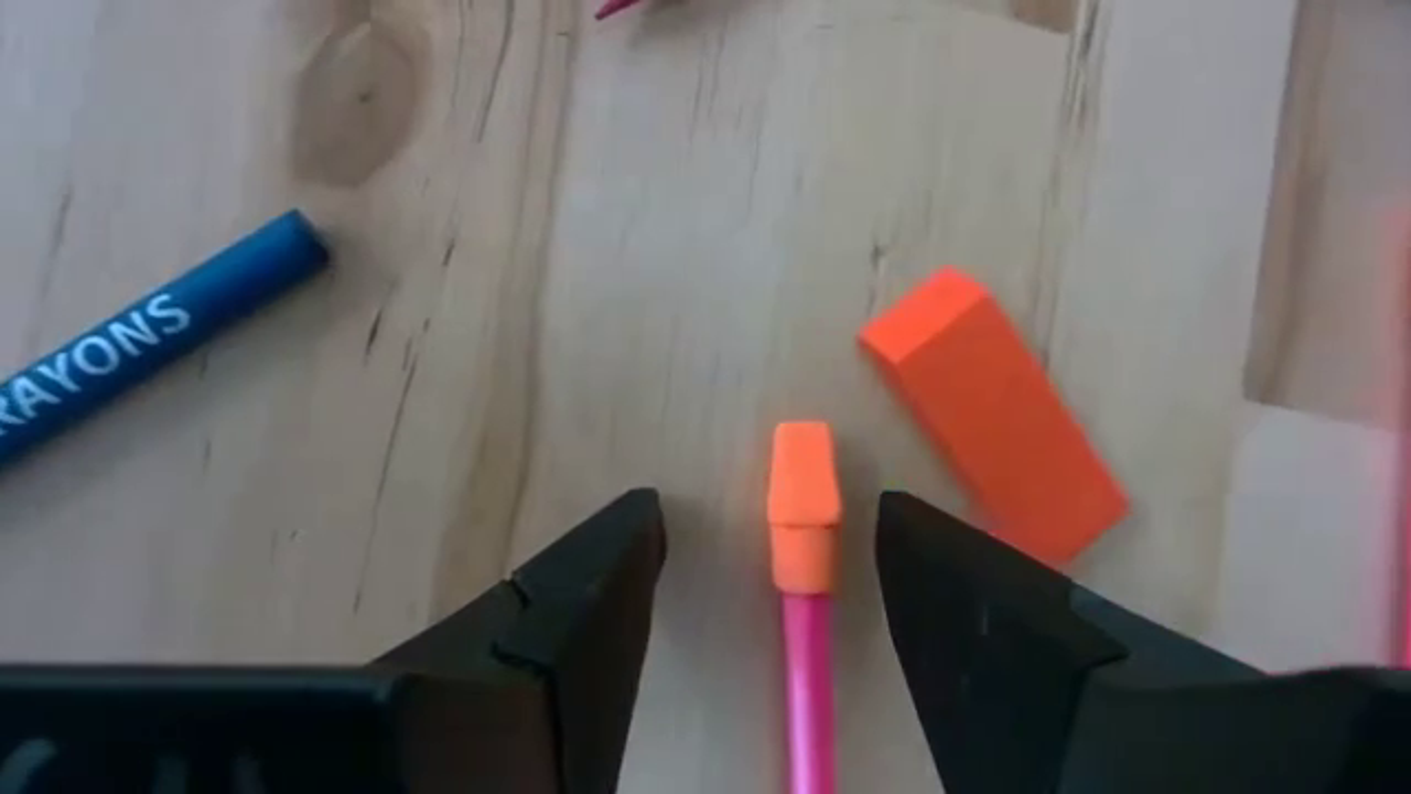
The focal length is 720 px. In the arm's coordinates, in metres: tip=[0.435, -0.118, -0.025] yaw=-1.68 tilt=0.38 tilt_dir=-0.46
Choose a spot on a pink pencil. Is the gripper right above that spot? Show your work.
Pink pencil: pixel (805, 662)
Going straight down, the gripper lands at: (776, 528)
Offset right in the image ≈ -0.002 m
Offset up in the image ≈ -0.013 m
Image right, in the arm's axes = (cos(yaw), sin(yaw)) = (cos(-1.68), sin(-1.68)) = (-0.109, -0.994)
Image up, in the arm's axes = (-sin(yaw), cos(yaw)) = (0.994, -0.109)
Move = offset right * image right + offset up * image up = -0.002 * (-0.109, -0.994) + (-0.013) * (0.994, -0.109) = (-0.013, 0.003) m
Target = tip + move = (0.435, -0.118) + (-0.013, 0.003) = (0.422, -0.115) m
Length of the move = sqrt((-0.013)^2 + 0.003^2) = 0.013 m
Lined up (within 0.02 m)? 0.013 < 0.02, so yes
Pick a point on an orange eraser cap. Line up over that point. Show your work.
Orange eraser cap: pixel (803, 503)
Going straight down, the gripper lands at: (776, 528)
Offset right in the image ≈ -0.002 m
Offset up in the image ≈ 0.007 m
Image right, in the arm's axes = (cos(yaw), sin(yaw)) = (cos(-1.68), sin(-1.68)) = (-0.109, -0.994)
Image up, in the arm's axes = (-sin(yaw), cos(yaw)) = (0.994, -0.109)
Move = offset right * image right + offset up * image up = -0.002 * (-0.109, -0.994) + 0.007 * (0.994, -0.109) = (0.007, 0.001) m
Target = tip + move = (0.435, -0.118) + (0.007, 0.001) = (0.442, -0.117) m
Length of the move = sqrt(0.007^2 + 0.001^2) = 0.007 m
Lined up already (within 0.02 m)? 0.007 < 0.02, so yes
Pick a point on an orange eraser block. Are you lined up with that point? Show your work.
Orange eraser block: pixel (993, 415)
Going straight down, the gripper lands at: (776, 528)
Offset right in the image ≈ 0.026 m
Offset up in the image ≈ 0.017 m
Image right, in the arm's axes = (cos(yaw), sin(yaw)) = (cos(-1.68), sin(-1.68)) = (-0.109, -0.994)
Image up, in the arm's axes = (-sin(yaw), cos(yaw)) = (0.994, -0.109)
Move = offset right * image right + offset up * image up = 0.026 * (-0.109, -0.994) + 0.017 * (0.994, -0.109) = (0.014, -0.028) m
Target = tip + move = (0.435, -0.118) + (0.014, -0.028) = (0.449, -0.146) m
Length of the move = sqrt(0.014^2 + (-0.028)^2) = 0.031 m
Lined up (within 0.02 m)? 0.031 >= 0.02, so no
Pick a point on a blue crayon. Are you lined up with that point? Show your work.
Blue crayon: pixel (144, 342)
Going straight down, the gripper lands at: (776, 528)
Offset right in the image ≈ -0.077 m
Offset up in the image ≈ 0.026 m
Image right, in the arm's axes = (cos(yaw), sin(yaw)) = (cos(-1.68), sin(-1.68)) = (-0.109, -0.994)
Image up, in the arm's axes = (-sin(yaw), cos(yaw)) = (0.994, -0.109)
Move = offset right * image right + offset up * image up = -0.077 * (-0.109, -0.994) + 0.026 * (0.994, -0.109) = (0.034, 0.074) m
Target = tip + move = (0.435, -0.118) + (0.034, 0.074) = (0.469, -0.044) m
Length of the move = sqrt(0.034^2 + 0.074^2) = 0.081 m
Lined up (within 0.02 m)? 0.081 >= 0.02, so no
